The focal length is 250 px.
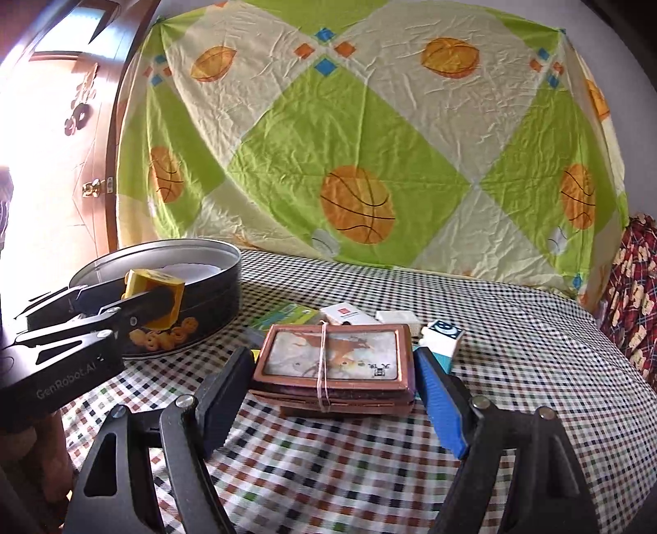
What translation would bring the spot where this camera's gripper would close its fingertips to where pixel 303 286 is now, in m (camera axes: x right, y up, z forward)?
(-0.047, 0.029, 0.288)

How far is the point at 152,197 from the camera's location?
21.72 inches

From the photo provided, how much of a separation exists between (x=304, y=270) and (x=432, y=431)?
0.38 meters

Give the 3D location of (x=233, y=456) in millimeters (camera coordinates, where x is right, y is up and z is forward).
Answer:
(-65, -115, 128)

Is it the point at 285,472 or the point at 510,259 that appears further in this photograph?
the point at 510,259

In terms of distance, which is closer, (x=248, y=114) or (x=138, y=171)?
(x=248, y=114)

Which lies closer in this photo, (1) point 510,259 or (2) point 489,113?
(2) point 489,113

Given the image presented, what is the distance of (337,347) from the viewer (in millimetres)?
112

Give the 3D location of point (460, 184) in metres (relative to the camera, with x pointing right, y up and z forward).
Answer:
(0.256, 0.196, 0.429)

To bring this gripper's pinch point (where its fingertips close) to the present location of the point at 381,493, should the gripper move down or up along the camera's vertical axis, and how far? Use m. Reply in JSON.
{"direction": "down", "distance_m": 0.092}

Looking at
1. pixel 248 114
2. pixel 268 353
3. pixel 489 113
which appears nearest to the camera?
pixel 268 353

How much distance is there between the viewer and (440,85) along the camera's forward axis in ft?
1.17

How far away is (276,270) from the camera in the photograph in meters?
0.48

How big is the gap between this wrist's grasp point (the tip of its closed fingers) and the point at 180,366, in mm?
168

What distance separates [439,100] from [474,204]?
228 millimetres

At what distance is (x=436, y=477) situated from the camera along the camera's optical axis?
4.70 inches

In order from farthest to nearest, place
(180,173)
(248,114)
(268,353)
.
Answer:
(180,173) > (248,114) > (268,353)

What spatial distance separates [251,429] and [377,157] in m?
0.47

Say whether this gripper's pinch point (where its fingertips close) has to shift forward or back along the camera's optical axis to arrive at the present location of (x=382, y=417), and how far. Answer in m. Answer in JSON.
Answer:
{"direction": "forward", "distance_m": 0.044}

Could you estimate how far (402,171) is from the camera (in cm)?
44.3

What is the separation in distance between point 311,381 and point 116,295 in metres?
0.16

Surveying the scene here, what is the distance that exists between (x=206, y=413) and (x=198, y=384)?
0.486ft

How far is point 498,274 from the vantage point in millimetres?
473

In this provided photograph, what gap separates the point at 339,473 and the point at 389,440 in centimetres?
4.6

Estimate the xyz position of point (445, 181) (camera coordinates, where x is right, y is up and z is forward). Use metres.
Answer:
(0.226, 0.199, 0.434)

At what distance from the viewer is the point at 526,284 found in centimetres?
45.1

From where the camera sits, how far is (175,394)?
166 mm
